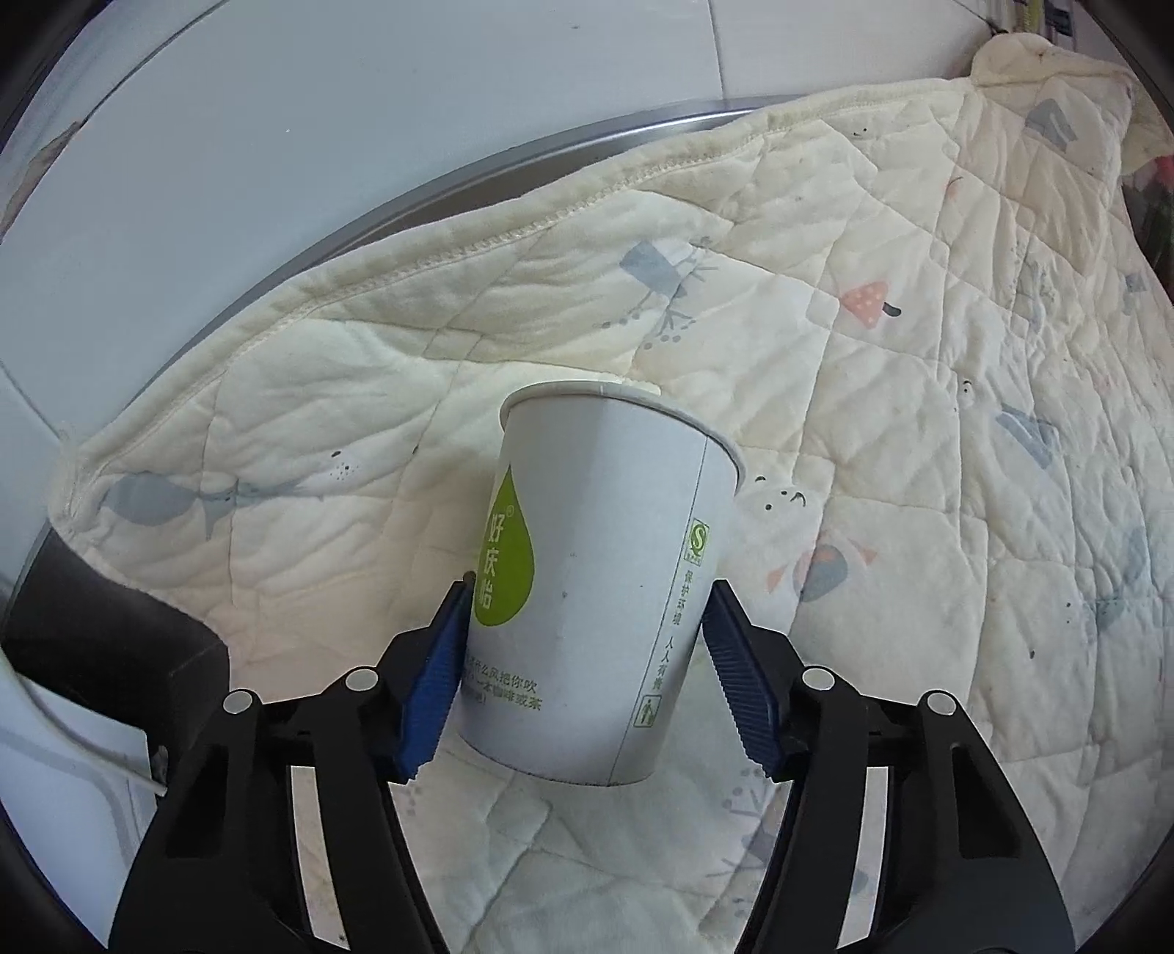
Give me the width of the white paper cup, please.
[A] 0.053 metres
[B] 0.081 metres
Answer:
[A]
